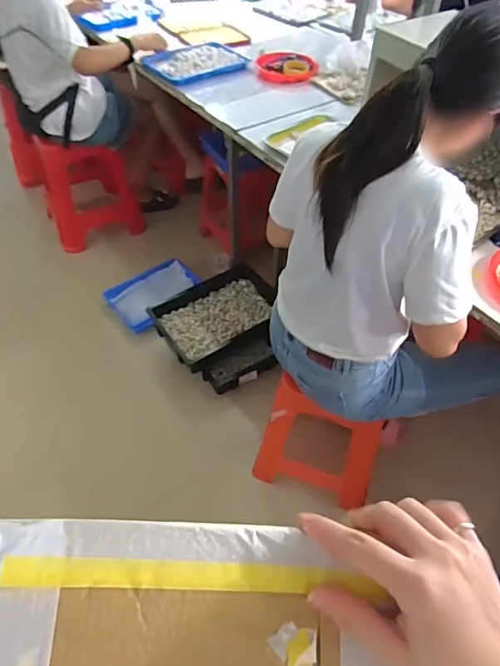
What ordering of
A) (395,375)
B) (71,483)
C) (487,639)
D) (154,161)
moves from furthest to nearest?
(154,161), (71,483), (395,375), (487,639)

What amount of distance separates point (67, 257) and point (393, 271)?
1.62 meters

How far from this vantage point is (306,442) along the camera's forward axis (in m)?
1.32

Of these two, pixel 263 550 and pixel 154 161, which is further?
pixel 154 161

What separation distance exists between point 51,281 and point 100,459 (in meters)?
0.78

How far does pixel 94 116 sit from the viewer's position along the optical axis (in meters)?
1.73

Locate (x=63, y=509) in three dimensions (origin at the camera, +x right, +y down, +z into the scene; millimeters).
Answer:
(-610, 577, 1544)

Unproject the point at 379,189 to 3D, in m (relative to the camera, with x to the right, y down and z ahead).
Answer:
(0.199, -0.219, 0.722)

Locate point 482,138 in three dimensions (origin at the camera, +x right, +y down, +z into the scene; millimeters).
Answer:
(375, -313, 759)

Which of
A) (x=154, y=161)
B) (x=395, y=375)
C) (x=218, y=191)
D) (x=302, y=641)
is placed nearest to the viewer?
(x=302, y=641)

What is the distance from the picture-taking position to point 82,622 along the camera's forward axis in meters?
0.26

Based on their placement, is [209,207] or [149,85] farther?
[209,207]

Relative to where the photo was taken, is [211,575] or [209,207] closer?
[211,575]

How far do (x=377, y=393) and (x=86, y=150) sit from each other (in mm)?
1476

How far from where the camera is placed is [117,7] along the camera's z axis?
1.81 meters

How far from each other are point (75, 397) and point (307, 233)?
128.1 centimetres

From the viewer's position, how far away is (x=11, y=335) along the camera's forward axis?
72.59 inches

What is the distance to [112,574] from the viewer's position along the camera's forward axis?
268 millimetres

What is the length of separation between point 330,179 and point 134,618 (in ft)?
2.25

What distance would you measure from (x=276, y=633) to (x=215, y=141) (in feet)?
5.49

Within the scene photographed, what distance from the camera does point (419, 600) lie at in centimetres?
25.6

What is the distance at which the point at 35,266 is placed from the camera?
6.441ft

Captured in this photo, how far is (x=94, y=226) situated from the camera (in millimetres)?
2042
